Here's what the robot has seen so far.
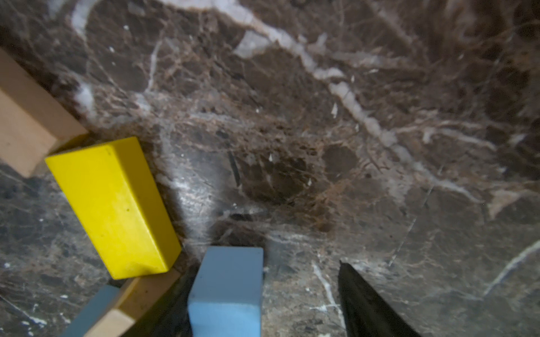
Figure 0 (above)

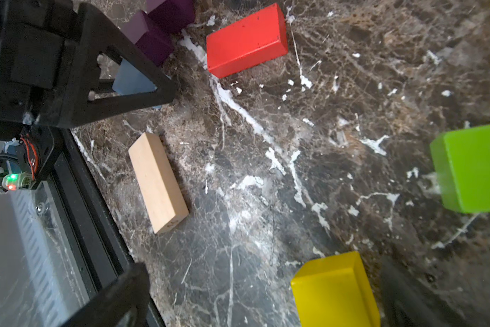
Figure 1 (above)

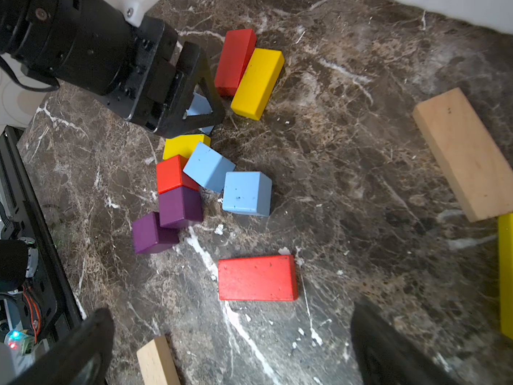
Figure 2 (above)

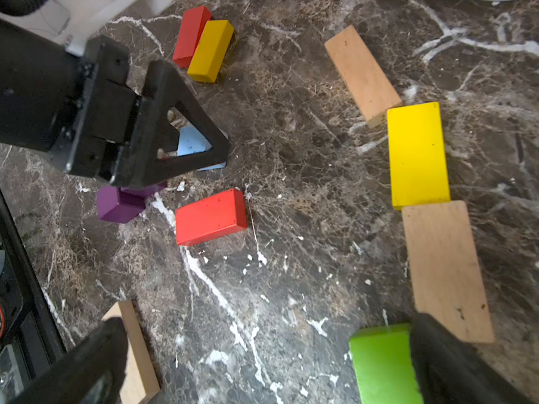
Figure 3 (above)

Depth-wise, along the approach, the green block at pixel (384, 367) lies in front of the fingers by 0.9 in.
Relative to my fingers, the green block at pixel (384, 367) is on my right.
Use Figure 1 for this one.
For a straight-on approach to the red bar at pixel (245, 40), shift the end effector 0.6 in left and 2.8 in up.
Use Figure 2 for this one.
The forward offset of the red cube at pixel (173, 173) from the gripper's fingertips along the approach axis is 5.6 in.
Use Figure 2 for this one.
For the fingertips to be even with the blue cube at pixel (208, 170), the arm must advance 5.0 in.
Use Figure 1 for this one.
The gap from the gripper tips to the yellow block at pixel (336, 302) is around 1.4 in.
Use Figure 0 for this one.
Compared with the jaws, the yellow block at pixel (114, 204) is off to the left.
